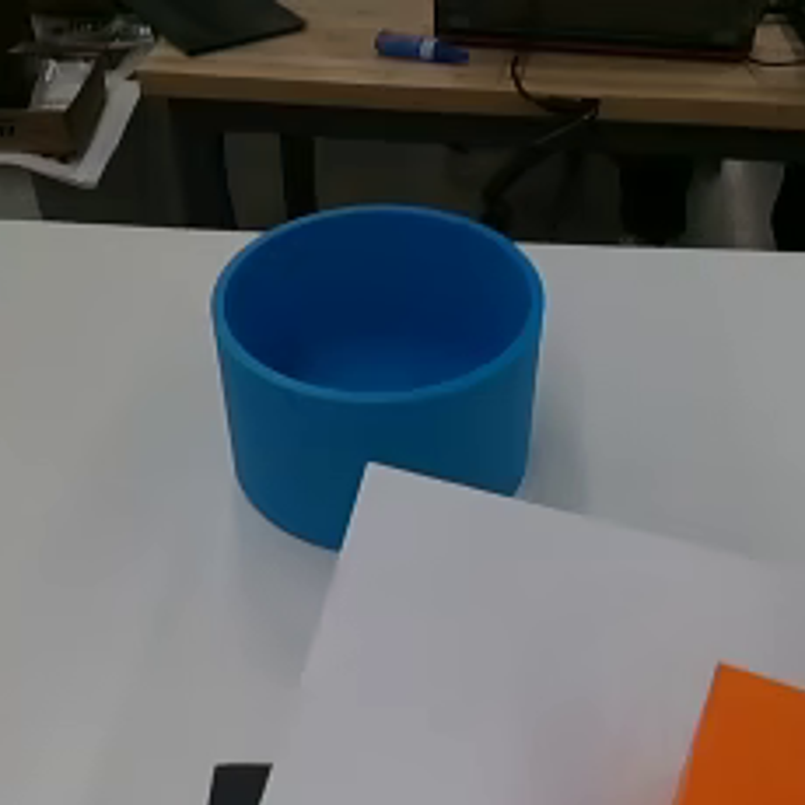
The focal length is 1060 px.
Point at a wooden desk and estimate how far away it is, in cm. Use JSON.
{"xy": [533, 68], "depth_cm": 124.4}
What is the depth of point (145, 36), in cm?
172.2
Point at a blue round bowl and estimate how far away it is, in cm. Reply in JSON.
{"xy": [379, 358], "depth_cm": 63.8}
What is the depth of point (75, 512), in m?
0.563
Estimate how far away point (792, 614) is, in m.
0.331
